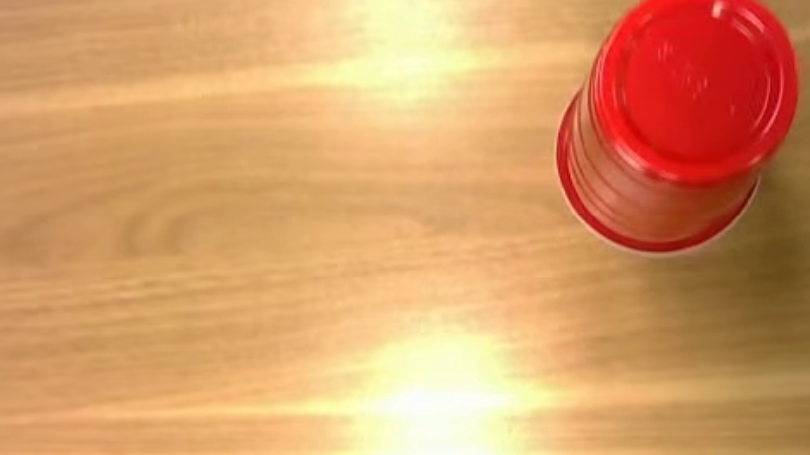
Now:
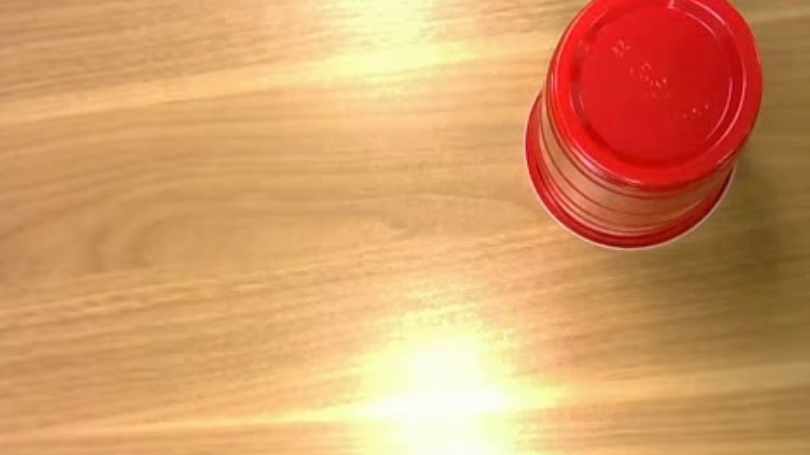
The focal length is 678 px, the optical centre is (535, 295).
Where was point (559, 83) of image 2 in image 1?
[604, 81]
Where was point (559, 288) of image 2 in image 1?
[585, 289]
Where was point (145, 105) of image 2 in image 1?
[188, 98]
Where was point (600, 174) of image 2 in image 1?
[640, 170]
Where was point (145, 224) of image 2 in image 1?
[181, 213]
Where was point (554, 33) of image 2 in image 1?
[588, 43]
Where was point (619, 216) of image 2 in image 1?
[651, 216]
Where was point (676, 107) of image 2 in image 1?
[716, 108]
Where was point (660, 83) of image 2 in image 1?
[701, 85]
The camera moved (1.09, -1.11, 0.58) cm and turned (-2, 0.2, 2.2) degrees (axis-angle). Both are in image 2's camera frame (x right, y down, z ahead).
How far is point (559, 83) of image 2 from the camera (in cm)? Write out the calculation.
In image 1: (604, 81)
Lens distortion: small
With the camera's turn undone = (604, 81) rotated by (2, -0.2, -2.2) degrees = (594, 52)
Disparity in x = 594 - 559 = 35 px
Pixels from centre = 594 - 535 = 59 px
Depth = (focal length * move right - pixels from centre * move ahead) / disparity = (678 * 1.09 - 59 * 0.58) / 35 = (739.02 - 34.22) / 35 = 704.8 / 35 = 20.1 cm
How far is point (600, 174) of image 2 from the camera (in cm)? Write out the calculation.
In image 1: (640, 170)
Lens distortion: small
With the camera's turn undone = (640, 170) rotated by (2, -0.2, -2.2) degrees = (633, 142)
Disparity in x = 633 - 600 = 33 px
Pixels from centre = 633 - 535 = 98 px
Depth = (focal length * move right - pixels from centre * move ahead) / disparity = (678 * 1.09 - 98 * 0.58) / 33 = (739.02 - 56.84) / 33 = 682.18 / 33 = 20.7 cm
